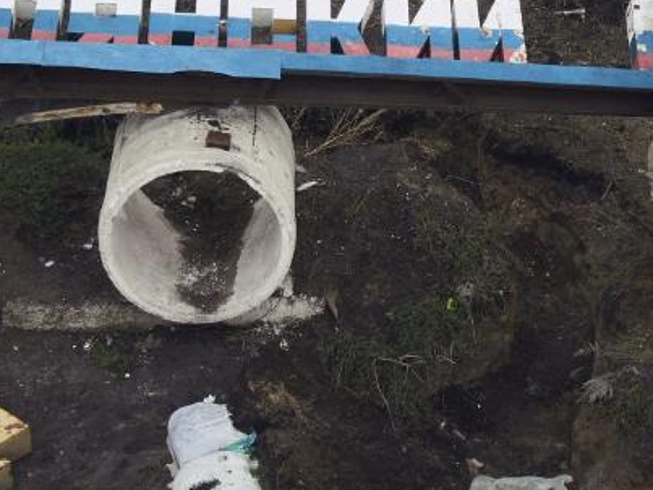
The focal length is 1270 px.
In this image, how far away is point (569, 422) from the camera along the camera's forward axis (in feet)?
32.4

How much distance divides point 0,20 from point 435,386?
438cm

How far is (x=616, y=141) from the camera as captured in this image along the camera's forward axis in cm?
1159

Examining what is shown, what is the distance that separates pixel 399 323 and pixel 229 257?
169cm

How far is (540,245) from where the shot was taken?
437 inches

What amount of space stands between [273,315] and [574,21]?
451cm

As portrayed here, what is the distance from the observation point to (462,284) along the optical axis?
10.3 meters

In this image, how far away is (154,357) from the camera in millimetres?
10508

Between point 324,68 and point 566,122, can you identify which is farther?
point 566,122

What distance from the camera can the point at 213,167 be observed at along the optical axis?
9423 millimetres

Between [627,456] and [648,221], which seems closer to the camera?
[627,456]

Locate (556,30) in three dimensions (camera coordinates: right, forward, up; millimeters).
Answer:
(2298, 12496, 2150)

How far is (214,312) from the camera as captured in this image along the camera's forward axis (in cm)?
1010

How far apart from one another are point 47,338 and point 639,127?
18.5 ft

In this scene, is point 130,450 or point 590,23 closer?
point 130,450

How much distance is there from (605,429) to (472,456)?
3.48ft

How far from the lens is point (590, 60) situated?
1217cm

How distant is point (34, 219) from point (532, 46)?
4996 millimetres

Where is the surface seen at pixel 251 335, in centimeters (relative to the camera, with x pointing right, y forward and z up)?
(-61, 1058, -74)

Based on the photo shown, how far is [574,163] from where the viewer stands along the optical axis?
11459 mm

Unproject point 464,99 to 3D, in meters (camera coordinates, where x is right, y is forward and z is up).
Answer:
(1.08, 9.91, 1.14)
